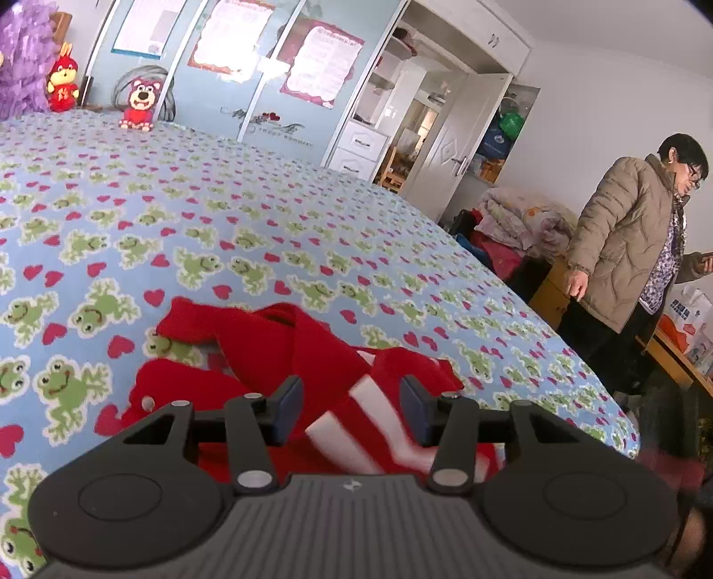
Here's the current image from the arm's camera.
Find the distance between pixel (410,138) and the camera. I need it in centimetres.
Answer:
roughly 351.4 centimetres
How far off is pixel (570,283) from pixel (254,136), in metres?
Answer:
roughly 2.208 metres
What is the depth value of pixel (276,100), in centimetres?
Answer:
roughly 202.2 centimetres
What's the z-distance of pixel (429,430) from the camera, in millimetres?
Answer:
roughly 98 millimetres
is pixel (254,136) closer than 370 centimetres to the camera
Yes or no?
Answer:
yes
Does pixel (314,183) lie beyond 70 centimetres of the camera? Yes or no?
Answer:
yes
